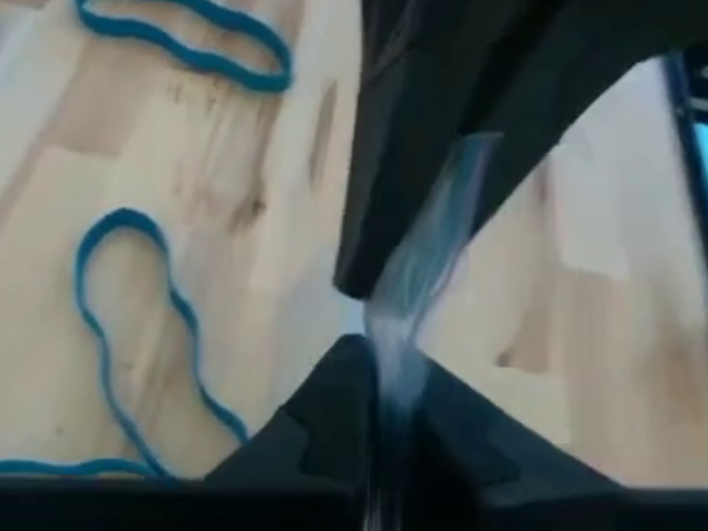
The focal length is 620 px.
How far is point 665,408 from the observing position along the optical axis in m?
0.339

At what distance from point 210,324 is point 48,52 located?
0.709 ft

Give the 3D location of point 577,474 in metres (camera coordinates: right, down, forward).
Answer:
(0.022, 0.021, 0.062)

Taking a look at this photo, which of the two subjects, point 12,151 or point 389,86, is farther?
point 12,151

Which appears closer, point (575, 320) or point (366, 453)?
point (366, 453)

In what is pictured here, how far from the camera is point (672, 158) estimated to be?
441mm

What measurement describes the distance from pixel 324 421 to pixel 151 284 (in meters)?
0.263

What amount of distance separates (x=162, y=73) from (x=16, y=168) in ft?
0.364

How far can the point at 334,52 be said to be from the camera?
1.402 ft

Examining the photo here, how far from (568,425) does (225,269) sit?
0.195 m

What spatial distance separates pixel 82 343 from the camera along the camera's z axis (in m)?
0.291

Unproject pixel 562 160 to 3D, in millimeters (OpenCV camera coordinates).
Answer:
(138, -70, 419)

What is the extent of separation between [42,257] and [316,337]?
0.148 metres

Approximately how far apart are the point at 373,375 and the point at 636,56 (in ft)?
0.209

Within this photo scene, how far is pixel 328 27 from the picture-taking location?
17.28 inches

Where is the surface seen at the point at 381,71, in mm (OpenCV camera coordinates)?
(4, -30, 94)

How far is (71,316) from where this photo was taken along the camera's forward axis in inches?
11.65

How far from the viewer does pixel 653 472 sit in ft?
1.047

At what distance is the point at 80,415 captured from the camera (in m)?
0.274

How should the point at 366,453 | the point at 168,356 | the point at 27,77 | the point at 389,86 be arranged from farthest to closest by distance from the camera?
the point at 27,77 > the point at 168,356 > the point at 389,86 > the point at 366,453

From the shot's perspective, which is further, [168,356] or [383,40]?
[168,356]

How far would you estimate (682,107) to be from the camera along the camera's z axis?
1.543 ft

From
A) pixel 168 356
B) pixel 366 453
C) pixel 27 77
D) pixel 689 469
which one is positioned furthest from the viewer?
pixel 27 77
